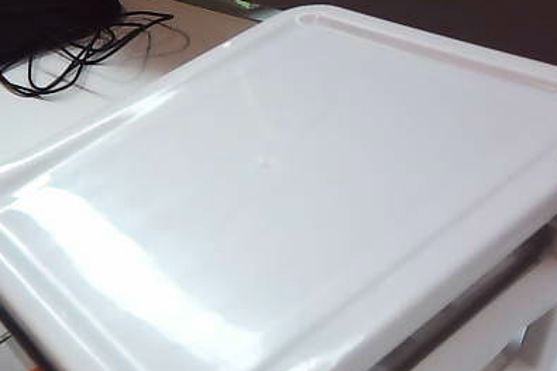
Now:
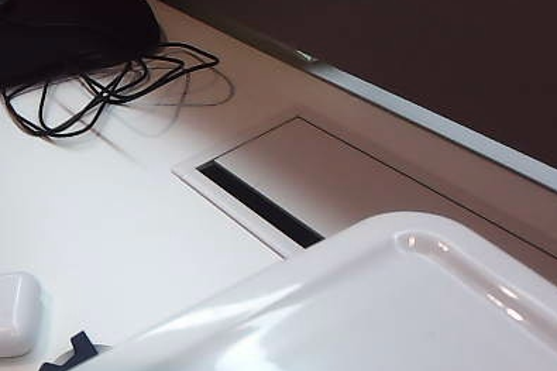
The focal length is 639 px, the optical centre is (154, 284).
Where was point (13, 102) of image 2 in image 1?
[5, 74]
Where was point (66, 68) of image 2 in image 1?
[45, 44]
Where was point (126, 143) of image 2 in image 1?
[105, 90]
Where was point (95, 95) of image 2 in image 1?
[72, 60]
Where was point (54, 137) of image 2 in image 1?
[44, 94]
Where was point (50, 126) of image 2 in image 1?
[39, 86]
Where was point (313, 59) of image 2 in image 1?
[252, 6]
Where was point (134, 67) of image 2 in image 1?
[103, 35]
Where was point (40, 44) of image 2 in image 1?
[20, 26]
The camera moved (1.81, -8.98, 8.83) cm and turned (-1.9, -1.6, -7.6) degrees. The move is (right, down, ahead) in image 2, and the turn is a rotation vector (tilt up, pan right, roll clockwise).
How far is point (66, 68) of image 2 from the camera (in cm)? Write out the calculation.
Same point in image 1: (45, 44)
Lens distortion: small
With the camera's turn undone = (45, 44) rotated by (1.9, 1.6, 7.6) degrees = (96, 9)
Shift in y = 9 - 68 = -59 px
Pixels from centre = 9 - 284 = -275 px
Depth = (focal length * move down - pixels from centre * move ahead) / shift = (639 * (-8.98) - (-275) * 8.83) / (-59) = (-5738.22 - (-2428.25)) / (-59) = -3309.97 / (-59) = 56.1 cm
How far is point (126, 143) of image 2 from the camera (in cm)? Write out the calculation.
Same point in image 1: (105, 90)
Lens distortion: small
With the camera's turn undone = (105, 90) rotated by (1.9, 1.6, 7.6) degrees = (150, 63)
Shift in y = 63 - 143 = -80 px
Pixels from centre = 63 - 284 = -221 px
Depth = (focal length * move down - pixels from centre * move ahead) / shift = (639 * (-8.98) - (-221) * 8.83) / (-80) = (-5738.22 - (-1951.43)) / (-80) = -3786.79 / (-80) = 47.3 cm
